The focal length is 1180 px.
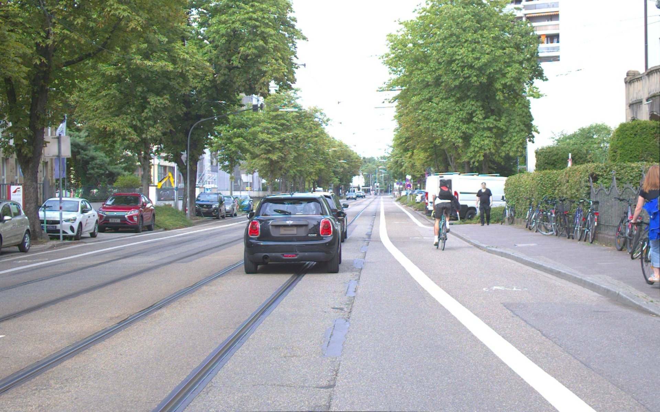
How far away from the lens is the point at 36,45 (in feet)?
111

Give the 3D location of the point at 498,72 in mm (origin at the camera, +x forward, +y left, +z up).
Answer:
(61396, -8901, 6717)

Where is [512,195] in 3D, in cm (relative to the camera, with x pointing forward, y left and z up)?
(5441, -854, 30)

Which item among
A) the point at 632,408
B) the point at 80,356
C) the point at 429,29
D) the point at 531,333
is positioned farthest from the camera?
the point at 429,29

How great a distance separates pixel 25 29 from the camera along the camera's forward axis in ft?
109

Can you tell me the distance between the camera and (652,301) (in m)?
15.3

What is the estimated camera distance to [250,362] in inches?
402

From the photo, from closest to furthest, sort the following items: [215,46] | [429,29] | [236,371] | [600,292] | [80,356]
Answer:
[236,371] → [80,356] → [600,292] → [215,46] → [429,29]

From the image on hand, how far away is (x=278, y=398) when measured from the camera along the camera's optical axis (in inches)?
337

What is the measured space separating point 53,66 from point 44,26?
1942 mm

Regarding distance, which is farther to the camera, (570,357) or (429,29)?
(429,29)

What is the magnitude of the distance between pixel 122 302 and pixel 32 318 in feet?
6.65

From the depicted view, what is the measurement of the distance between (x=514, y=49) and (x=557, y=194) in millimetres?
24986

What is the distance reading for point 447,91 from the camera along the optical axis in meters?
66.5

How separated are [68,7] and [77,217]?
904cm

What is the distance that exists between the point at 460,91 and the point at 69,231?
29671 mm

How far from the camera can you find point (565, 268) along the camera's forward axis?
20.4 metres

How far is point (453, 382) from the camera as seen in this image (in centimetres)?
918

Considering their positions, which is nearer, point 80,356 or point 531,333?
point 80,356

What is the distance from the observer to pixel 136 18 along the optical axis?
34.5 metres

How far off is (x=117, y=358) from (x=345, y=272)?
10.2 meters

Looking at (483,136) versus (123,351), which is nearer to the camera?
(123,351)

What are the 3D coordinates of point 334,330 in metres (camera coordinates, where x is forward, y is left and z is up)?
(12.60, -0.08, -1.37)
